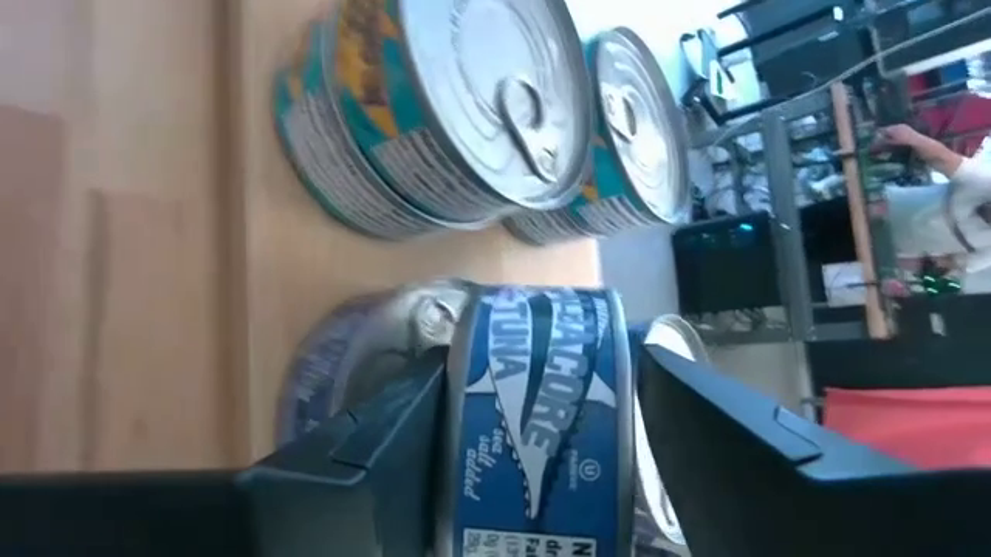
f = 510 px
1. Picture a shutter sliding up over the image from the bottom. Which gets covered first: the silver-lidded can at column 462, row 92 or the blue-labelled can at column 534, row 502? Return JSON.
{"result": "the blue-labelled can"}
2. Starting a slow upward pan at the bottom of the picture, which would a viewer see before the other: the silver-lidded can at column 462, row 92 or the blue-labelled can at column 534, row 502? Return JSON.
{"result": "the blue-labelled can"}
